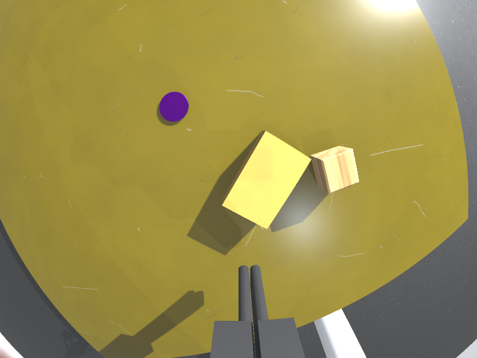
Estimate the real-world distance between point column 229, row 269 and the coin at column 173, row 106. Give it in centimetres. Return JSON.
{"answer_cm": 14}
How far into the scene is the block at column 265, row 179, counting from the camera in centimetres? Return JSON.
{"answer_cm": 14}
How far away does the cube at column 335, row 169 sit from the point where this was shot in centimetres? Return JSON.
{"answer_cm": 14}
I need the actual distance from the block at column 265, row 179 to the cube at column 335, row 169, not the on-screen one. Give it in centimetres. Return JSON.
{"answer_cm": 5}
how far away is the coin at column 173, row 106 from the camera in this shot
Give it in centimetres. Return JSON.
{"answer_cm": 15}
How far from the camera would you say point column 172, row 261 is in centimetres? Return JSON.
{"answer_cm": 18}
